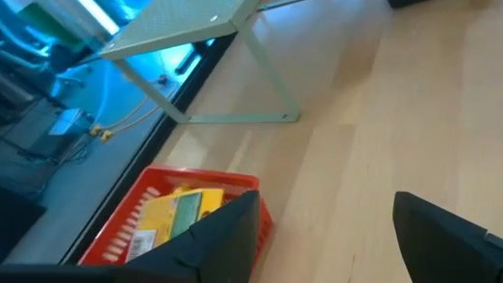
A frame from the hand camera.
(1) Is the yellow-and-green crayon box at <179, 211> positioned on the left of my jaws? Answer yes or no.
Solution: Yes.
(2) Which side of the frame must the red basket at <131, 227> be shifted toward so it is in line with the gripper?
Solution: right
